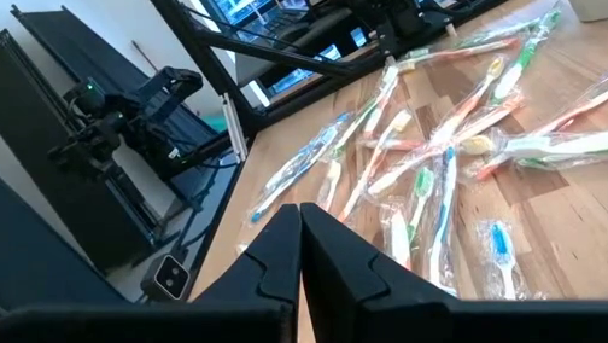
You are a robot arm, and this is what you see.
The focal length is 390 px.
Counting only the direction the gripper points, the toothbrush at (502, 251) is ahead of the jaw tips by 14.3 centimetres.
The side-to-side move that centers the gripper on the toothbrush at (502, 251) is 16.0 centimetres to the right.
